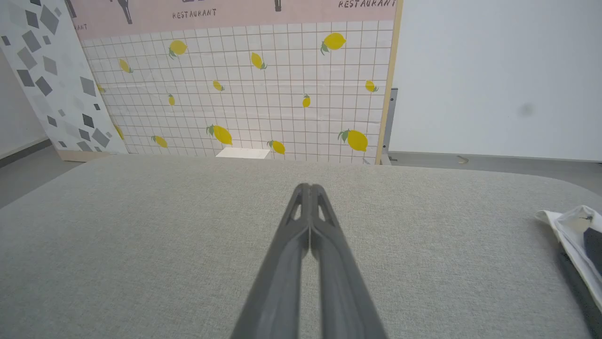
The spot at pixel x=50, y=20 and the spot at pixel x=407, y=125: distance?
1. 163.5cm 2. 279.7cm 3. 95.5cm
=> 1. 163.5cm
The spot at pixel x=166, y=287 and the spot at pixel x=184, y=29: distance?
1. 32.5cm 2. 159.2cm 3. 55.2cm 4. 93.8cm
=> 4. 93.8cm
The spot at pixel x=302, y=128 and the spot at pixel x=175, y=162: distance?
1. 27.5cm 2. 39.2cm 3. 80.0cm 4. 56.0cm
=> 4. 56.0cm
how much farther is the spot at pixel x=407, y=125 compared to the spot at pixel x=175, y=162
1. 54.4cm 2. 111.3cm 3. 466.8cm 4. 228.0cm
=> 1. 54.4cm
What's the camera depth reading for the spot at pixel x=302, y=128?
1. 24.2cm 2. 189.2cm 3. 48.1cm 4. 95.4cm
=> 4. 95.4cm
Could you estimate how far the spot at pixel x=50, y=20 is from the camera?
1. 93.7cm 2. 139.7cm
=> 1. 93.7cm
